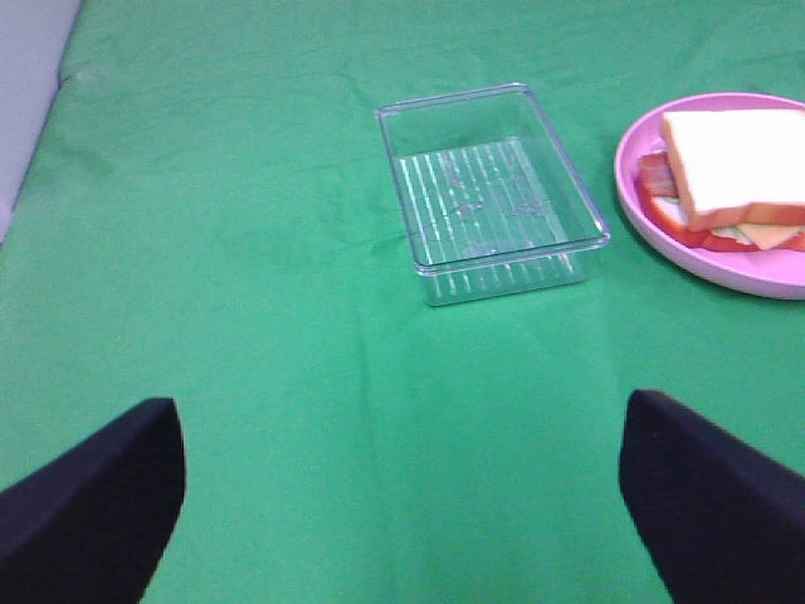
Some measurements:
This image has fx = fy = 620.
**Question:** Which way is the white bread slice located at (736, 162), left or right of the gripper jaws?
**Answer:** right

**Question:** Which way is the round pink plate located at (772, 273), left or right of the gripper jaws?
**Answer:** right

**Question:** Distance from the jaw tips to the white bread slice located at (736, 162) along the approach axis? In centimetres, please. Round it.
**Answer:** 34

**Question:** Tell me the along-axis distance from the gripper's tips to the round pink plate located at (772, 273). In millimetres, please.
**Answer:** 306

